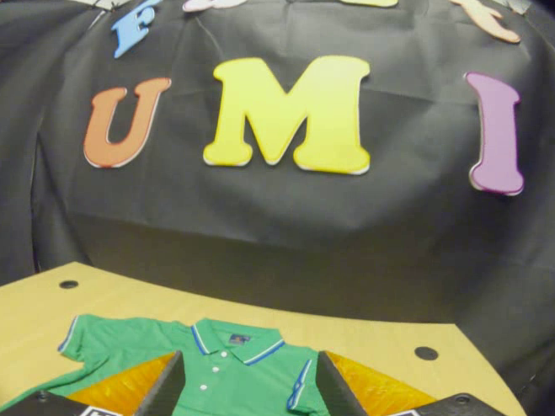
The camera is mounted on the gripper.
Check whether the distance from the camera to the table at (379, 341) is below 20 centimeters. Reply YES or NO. NO
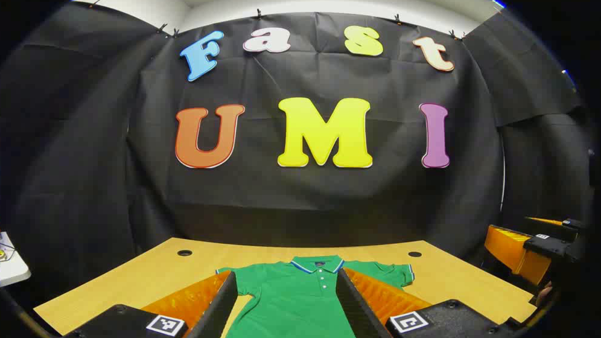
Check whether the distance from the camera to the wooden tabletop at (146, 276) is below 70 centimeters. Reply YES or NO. YES
